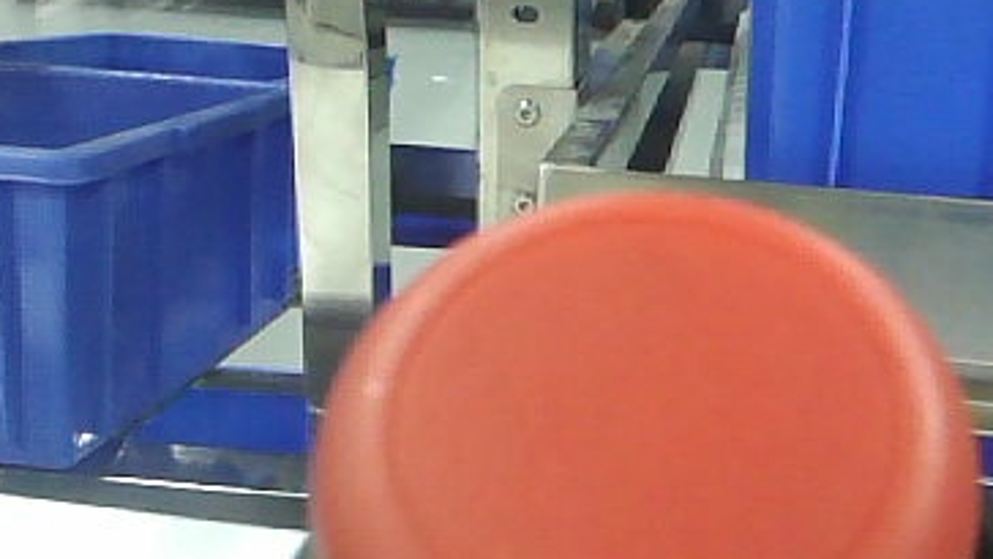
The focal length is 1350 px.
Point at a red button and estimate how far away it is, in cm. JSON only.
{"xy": [650, 497], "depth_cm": 7.6}
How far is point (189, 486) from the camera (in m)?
0.721
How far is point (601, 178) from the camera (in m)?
0.549
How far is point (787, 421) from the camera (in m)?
0.080
